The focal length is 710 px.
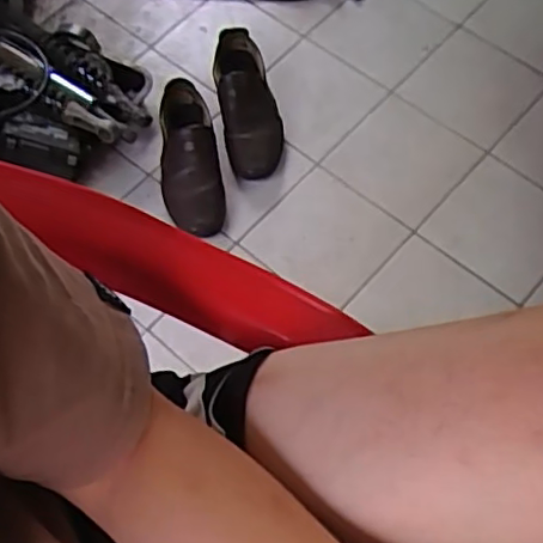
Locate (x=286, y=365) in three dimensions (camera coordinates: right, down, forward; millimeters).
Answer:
(8, 54, 399)

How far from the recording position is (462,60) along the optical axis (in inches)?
51.38

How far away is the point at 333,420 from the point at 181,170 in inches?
32.40

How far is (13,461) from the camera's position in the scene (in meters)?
0.295

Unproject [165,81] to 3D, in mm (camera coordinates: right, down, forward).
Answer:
(-183, -323, 1253)

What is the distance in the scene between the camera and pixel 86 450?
0.320 m

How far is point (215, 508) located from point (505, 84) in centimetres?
113.4

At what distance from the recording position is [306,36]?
133.7 centimetres

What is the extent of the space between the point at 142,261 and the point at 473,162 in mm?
855

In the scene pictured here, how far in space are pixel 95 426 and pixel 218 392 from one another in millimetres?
102

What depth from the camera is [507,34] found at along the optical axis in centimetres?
134.6

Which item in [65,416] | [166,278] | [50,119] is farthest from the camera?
[50,119]

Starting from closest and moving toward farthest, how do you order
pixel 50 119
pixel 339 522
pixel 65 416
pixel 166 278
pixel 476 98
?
pixel 65 416 < pixel 339 522 < pixel 166 278 < pixel 50 119 < pixel 476 98

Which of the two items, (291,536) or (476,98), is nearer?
(291,536)

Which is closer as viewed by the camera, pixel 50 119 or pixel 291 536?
pixel 291 536

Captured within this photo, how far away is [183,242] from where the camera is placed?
1.539ft

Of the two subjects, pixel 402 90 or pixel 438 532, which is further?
pixel 402 90

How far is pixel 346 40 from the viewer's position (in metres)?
1.331

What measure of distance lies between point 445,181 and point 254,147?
1.036ft

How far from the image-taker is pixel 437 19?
136.2 centimetres

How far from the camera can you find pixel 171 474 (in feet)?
1.098

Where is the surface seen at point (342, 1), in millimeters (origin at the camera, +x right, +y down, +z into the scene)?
(132, -498, 1373)

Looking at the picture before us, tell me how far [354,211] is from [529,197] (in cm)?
28.3
